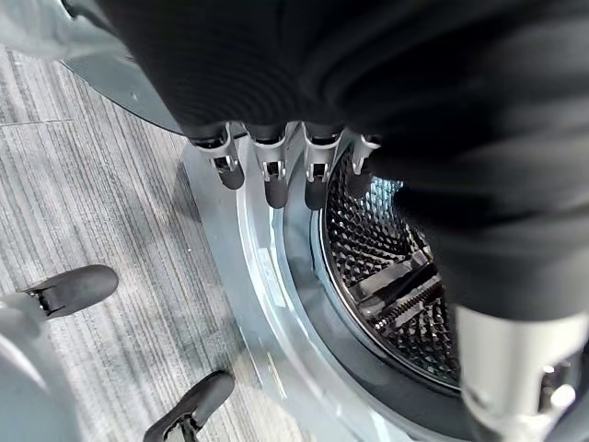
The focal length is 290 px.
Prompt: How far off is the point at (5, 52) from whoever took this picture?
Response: 42.7 cm

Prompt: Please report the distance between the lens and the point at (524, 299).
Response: 6.6 cm

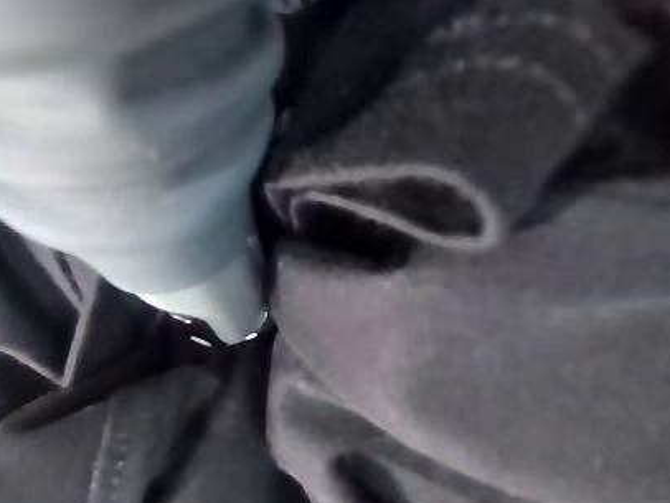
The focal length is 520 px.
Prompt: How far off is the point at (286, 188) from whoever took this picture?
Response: 7.5 cm

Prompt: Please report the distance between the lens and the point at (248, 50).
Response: 6.3 cm

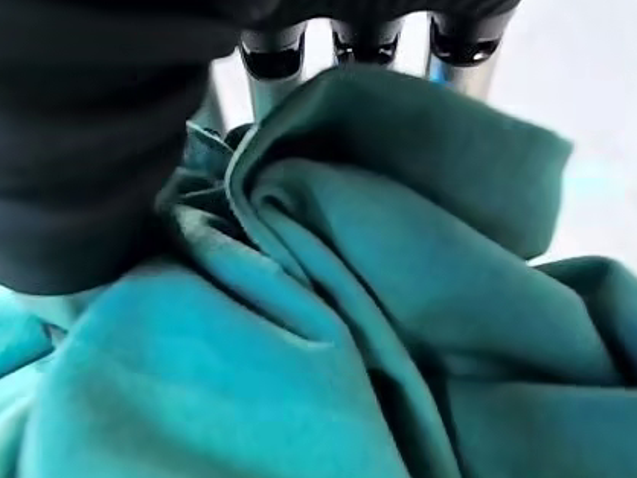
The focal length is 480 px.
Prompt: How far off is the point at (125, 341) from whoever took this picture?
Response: 7.0 cm

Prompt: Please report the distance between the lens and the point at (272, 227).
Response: 7.7 cm

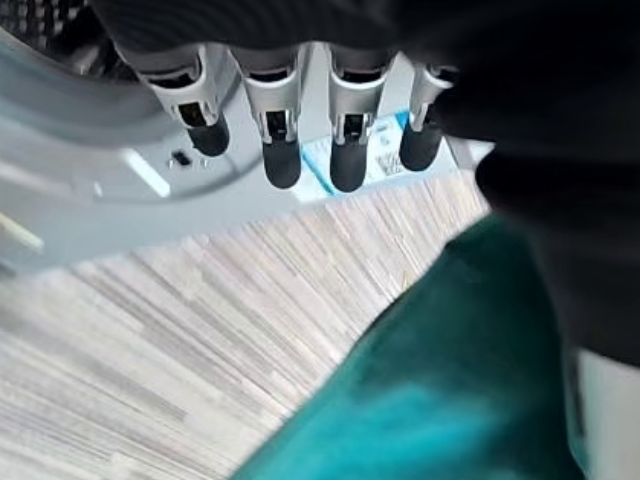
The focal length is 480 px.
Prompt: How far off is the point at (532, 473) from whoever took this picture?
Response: 11.7 cm

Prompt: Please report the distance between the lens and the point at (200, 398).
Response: 90.9 cm

